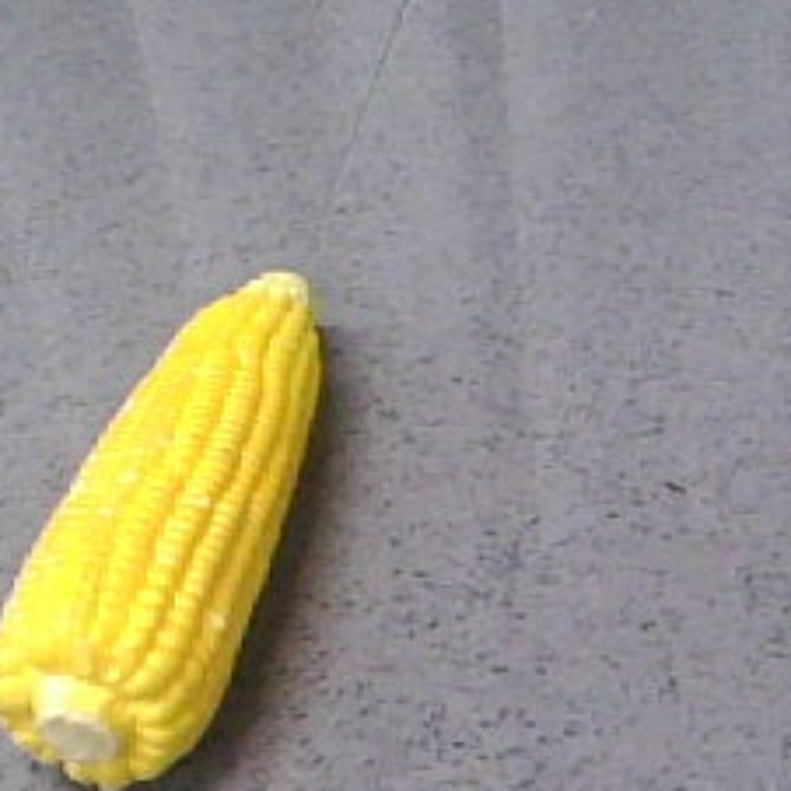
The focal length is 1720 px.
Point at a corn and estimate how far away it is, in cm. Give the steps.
Position in the image: (117, 635)
Opposite edges: (78, 479), (266, 564)
Span in pixels = √((266 − 78)² + (564 − 479)²) = 206 px
Physical span ≈ 4.7 cm
Distance = focal length × physical span ÷ span in pixels = 1720 × 4.7 ÷ 206 = 39.2 cm
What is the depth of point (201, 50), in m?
0.722
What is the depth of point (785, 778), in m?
0.366
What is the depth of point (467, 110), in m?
0.655
